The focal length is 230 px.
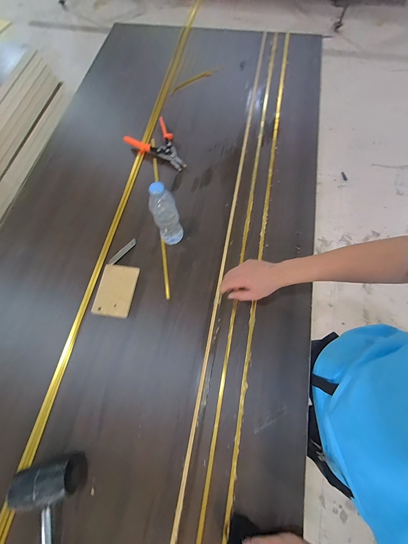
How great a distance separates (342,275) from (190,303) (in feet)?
1.21

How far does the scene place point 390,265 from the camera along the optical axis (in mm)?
391

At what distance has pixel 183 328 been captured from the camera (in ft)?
2.05

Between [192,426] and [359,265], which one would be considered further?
[192,426]

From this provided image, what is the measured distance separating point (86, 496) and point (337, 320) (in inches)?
56.74

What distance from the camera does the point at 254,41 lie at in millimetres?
1021

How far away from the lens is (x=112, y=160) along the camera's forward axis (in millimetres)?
1893

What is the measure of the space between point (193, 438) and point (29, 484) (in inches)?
13.07

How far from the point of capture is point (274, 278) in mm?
502

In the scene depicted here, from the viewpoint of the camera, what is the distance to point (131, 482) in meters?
0.52

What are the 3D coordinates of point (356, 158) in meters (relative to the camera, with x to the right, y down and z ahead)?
(1.214, -0.903, 1.864)

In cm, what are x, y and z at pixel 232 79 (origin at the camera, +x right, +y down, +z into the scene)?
(11.9, -81.1, 98.6)

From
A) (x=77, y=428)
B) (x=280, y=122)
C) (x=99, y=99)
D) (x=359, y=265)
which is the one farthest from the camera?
(x=99, y=99)

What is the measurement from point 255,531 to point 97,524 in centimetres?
32.0

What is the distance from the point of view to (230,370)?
57.6 cm

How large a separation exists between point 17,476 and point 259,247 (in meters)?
0.77

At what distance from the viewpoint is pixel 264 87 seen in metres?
0.92

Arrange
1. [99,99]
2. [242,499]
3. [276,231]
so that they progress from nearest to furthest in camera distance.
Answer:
1. [242,499]
2. [276,231]
3. [99,99]

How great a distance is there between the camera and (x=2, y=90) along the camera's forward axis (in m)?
1.59

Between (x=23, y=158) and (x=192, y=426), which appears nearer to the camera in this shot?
(x=192, y=426)

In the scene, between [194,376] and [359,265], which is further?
[194,376]

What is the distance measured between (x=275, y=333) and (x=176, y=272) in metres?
0.31

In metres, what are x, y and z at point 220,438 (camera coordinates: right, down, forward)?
(0.036, 0.375, 0.527)
